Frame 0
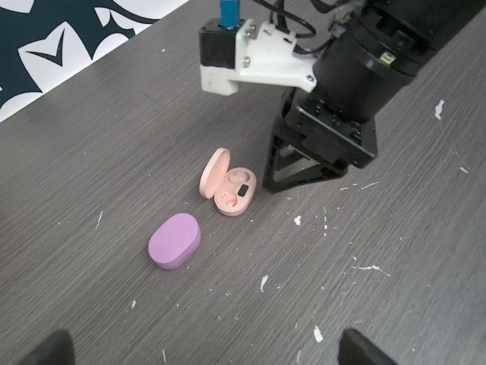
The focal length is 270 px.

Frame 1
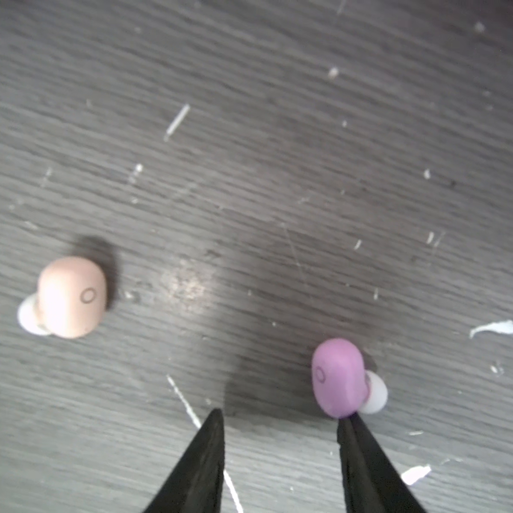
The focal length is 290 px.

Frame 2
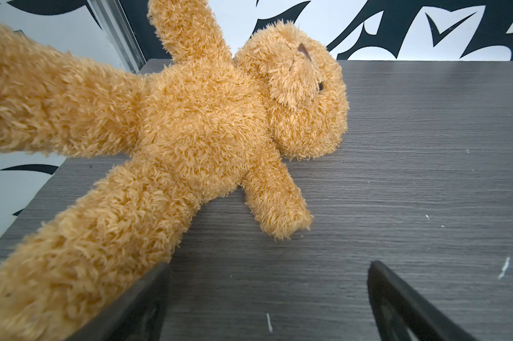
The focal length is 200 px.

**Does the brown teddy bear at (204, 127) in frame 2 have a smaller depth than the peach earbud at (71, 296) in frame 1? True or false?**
false

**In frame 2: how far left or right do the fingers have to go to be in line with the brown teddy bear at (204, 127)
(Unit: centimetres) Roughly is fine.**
left 5

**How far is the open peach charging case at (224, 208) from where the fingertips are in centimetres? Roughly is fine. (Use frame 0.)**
22

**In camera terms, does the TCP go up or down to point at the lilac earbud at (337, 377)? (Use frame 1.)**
up

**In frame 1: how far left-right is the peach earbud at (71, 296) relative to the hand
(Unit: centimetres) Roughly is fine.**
left 6

